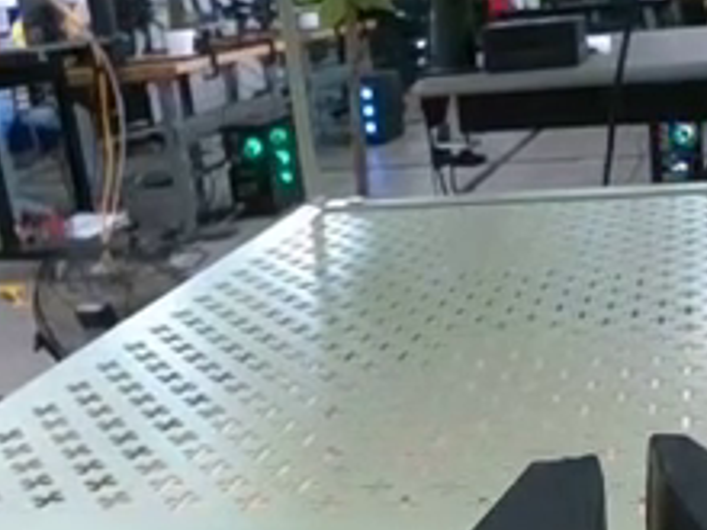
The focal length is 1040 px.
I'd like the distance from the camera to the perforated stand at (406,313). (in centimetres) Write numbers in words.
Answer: thirty-three centimetres
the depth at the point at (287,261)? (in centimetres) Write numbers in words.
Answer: forty-one centimetres
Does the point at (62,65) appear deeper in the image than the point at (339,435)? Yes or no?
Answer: yes
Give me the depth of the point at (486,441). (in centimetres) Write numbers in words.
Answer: twenty-three centimetres
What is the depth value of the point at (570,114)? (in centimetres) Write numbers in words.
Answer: one hundred fourteen centimetres
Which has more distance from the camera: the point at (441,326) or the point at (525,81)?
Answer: the point at (525,81)
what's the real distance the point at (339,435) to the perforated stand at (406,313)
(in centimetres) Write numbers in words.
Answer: nine centimetres
